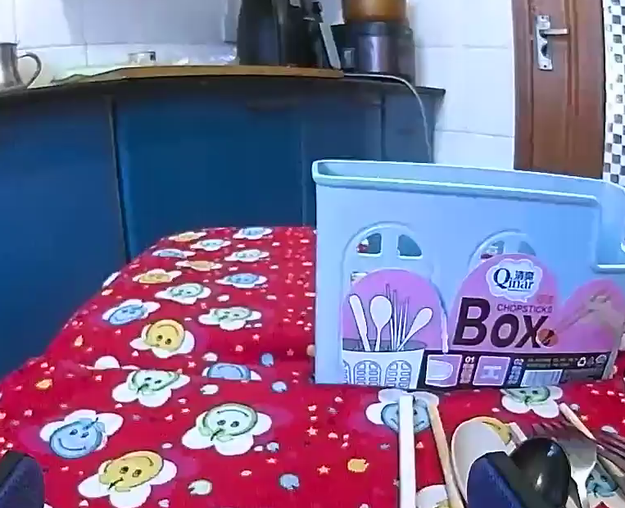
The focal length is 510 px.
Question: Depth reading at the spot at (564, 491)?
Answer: It's about 0.159 meters away.

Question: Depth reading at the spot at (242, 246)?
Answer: It's about 0.511 meters away.

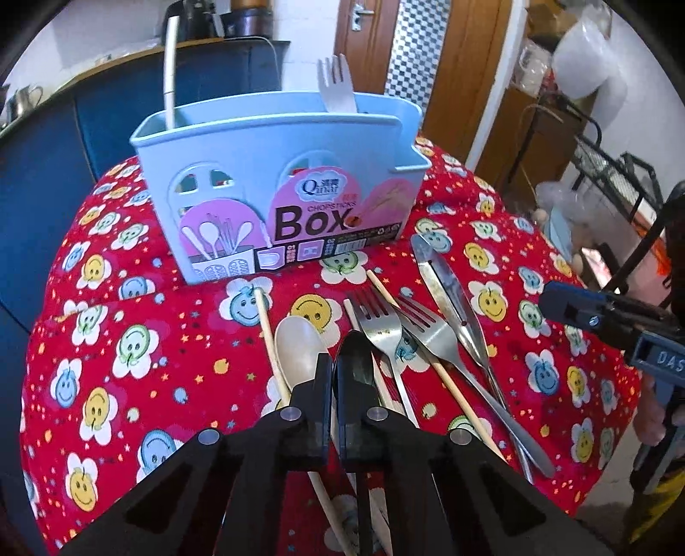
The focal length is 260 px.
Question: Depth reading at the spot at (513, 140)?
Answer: It's about 0.909 meters away.

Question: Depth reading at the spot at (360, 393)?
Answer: It's about 0.092 meters away.

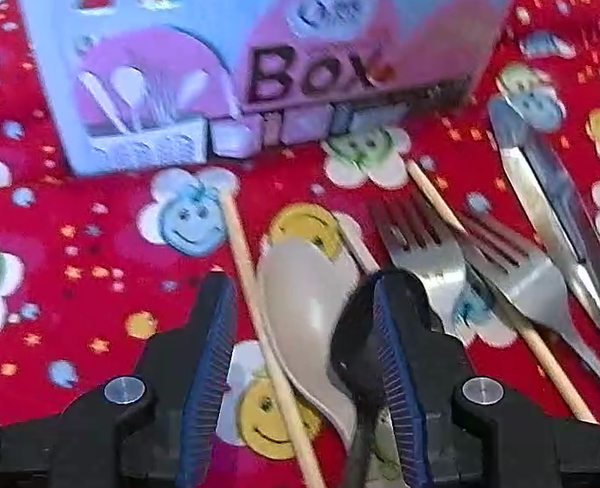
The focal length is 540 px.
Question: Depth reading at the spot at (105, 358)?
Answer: It's about 0.159 meters away.

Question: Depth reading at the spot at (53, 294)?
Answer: It's about 0.168 meters away.

